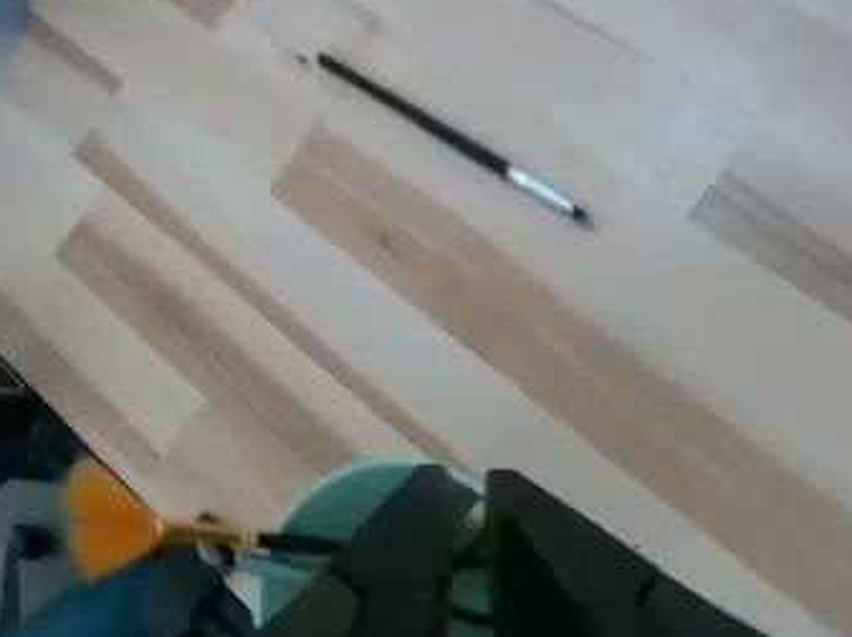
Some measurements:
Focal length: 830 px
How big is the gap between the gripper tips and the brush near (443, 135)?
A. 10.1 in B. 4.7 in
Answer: A
